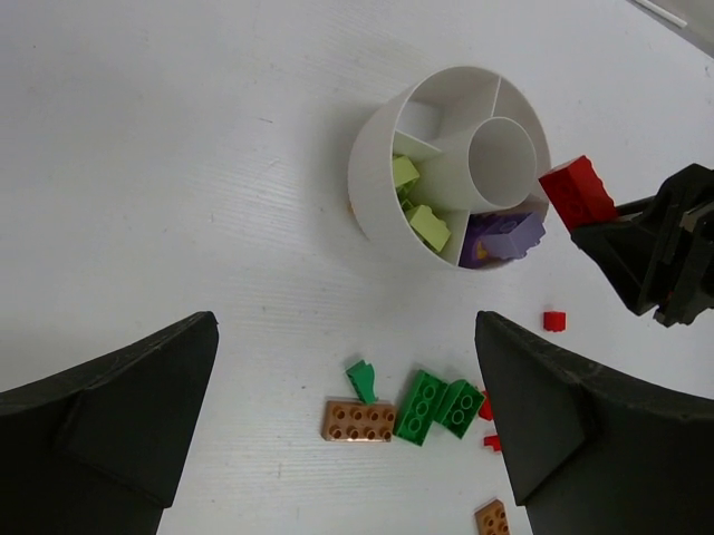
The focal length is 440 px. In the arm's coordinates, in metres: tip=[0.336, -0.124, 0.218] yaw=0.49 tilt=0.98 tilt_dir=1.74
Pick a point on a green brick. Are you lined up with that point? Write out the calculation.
Green brick: pixel (462, 401)
Spot straight below the gripper: (237, 300)
Error right in the picture: about 0.201 m
Error up in the picture: about -0.098 m
Picture right, in the arm's axes = (cos(yaw), sin(yaw)) = (cos(0.49), sin(0.49)) = (0.882, 0.471)
Picture up, in the arm's axes = (-sin(yaw), cos(yaw)) = (-0.471, 0.882)
Move = error right * picture right + error up * picture up = 0.201 * (0.882, 0.471) + (-0.098) * (-0.471, 0.882) = (0.223, 0.008) m
New position = tip + move = (0.336, -0.124) + (0.223, 0.008) = (0.559, -0.116) m
Length of the move = sqrt(0.223^2 + 0.008^2) = 0.223 m
Lined up (within 0.02 m)? 0.223 >= 0.02, so no
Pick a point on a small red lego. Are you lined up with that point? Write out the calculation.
Small red lego: pixel (573, 188)
Spot straight below the gripper: (237, 300)
Error right in the picture: about 0.203 m
Error up in the picture: about 0.077 m
Picture right, in the arm's axes = (cos(yaw), sin(yaw)) = (cos(0.49), sin(0.49)) = (0.882, 0.471)
Picture up, in the arm's axes = (-sin(yaw), cos(yaw)) = (-0.471, 0.882)
Move = error right * picture right + error up * picture up = 0.203 * (0.882, 0.471) + 0.077 * (-0.471, 0.882) = (0.143, 0.164) m
New position = tip + move = (0.336, -0.124) + (0.143, 0.164) = (0.479, 0.040) m
Length of the move = sqrt(0.143^2 + 0.164^2) = 0.218 m
Lined up (within 0.02 m)? 0.218 >= 0.02, so no
